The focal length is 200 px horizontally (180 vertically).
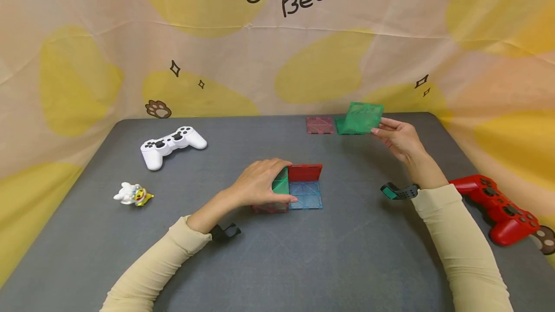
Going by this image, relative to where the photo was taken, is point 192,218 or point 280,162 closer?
point 192,218

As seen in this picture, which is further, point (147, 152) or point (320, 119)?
point (320, 119)

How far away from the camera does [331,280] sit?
1.219 feet

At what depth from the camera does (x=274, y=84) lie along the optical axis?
57.0cm

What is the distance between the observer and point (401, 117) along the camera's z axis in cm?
71.3

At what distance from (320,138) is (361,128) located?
5.28 inches

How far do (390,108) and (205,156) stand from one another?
1.917ft

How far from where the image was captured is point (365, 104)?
482 mm

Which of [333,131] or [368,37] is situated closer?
[368,37]

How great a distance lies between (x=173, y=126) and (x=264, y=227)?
0.458 meters

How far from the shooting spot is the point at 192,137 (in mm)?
550

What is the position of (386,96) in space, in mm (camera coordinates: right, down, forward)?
(314, -193, 606)

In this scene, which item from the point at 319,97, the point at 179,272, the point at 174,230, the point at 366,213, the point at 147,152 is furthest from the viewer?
the point at 319,97

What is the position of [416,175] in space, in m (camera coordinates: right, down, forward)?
(0.256, 0.042, 0.385)

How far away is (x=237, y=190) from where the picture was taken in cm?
35.8

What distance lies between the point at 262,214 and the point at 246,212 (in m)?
0.034

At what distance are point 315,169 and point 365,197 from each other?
0.465ft

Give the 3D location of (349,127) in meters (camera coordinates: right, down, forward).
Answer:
(0.165, -0.075, 0.490)

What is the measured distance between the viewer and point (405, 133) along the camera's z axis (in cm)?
40.9

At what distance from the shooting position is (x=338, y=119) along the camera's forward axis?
644 millimetres

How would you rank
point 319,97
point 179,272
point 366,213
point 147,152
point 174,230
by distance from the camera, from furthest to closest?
point 319,97
point 147,152
point 366,213
point 179,272
point 174,230

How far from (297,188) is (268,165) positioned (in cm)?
12.2

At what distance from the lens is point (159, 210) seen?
0.458 metres
